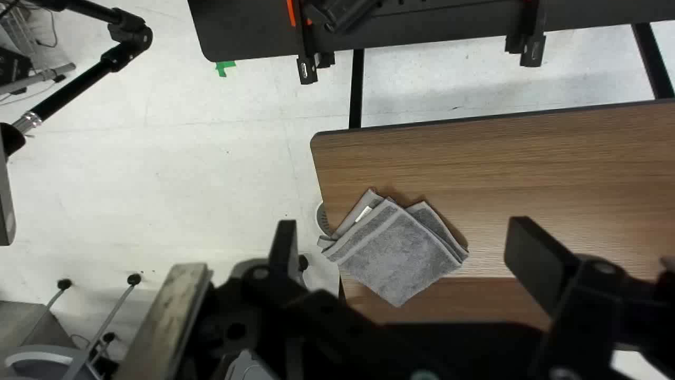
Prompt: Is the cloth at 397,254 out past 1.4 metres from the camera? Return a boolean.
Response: False

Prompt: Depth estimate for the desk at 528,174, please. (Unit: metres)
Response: Roughly 0.543 metres.

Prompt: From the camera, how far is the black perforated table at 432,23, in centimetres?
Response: Looks like 47.6 centimetres.

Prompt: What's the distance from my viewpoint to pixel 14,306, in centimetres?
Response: About 238.8 centimetres from the camera.

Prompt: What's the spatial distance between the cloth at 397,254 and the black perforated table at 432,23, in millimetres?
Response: 370 millimetres

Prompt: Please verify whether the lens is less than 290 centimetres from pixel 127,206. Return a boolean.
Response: True

